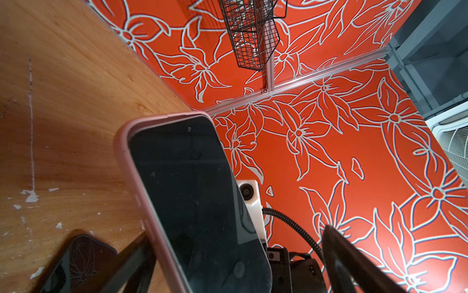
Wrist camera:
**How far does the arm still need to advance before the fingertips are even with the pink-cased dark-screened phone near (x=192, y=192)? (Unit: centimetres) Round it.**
About 1 centimetre, forward only.

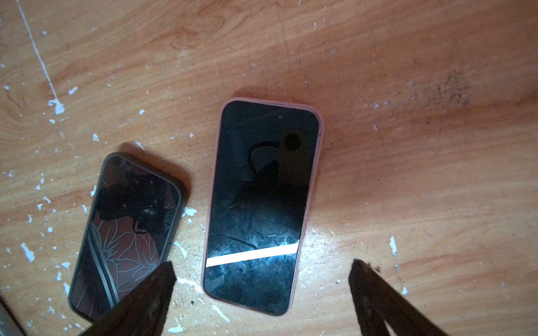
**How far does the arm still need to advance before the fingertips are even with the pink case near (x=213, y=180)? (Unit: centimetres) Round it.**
About 6 centimetres, forward only.

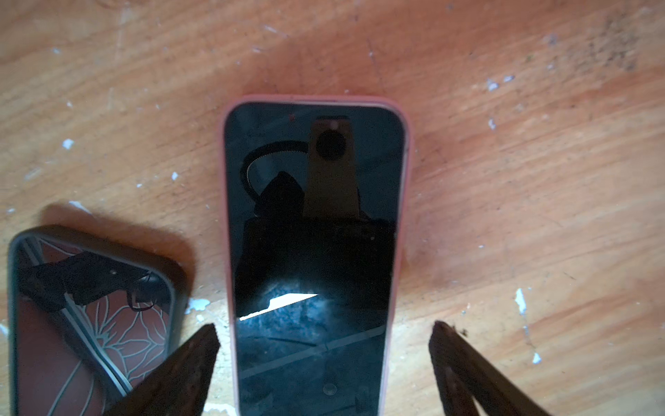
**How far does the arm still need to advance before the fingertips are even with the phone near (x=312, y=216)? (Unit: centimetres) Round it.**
About 2 centimetres, forward only.

